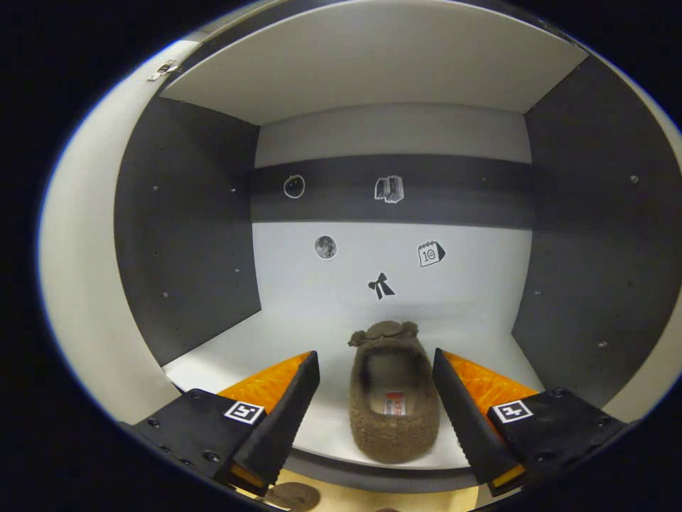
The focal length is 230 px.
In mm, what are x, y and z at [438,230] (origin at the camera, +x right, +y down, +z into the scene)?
(144, -44, 313)

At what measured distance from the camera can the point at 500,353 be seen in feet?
0.829

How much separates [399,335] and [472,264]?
7.18 inches

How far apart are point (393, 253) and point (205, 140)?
37.5cm

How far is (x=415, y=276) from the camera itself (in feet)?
1.110

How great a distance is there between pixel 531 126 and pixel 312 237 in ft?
1.408

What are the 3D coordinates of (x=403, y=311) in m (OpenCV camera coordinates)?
(0.103, 0.106, 0.355)

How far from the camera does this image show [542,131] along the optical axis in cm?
17.0

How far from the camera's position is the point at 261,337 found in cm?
35.7

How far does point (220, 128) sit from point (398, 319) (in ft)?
1.598

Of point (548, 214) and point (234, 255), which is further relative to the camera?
point (234, 255)

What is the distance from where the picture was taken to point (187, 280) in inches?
11.18

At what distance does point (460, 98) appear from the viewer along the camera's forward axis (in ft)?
0.754

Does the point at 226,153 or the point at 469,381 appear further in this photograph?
the point at 226,153

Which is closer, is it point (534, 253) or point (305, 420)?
point (305, 420)

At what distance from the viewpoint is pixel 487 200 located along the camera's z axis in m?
0.275

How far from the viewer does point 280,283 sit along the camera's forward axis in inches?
17.02
